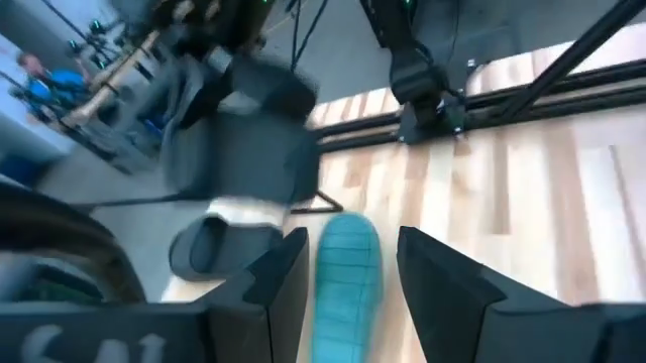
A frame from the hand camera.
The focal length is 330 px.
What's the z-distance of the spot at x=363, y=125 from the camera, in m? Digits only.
0.76

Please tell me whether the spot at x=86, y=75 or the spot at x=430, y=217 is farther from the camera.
spot at x=86, y=75

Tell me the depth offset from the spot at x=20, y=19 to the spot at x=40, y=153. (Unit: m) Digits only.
1.62

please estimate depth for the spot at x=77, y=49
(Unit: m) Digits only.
3.31

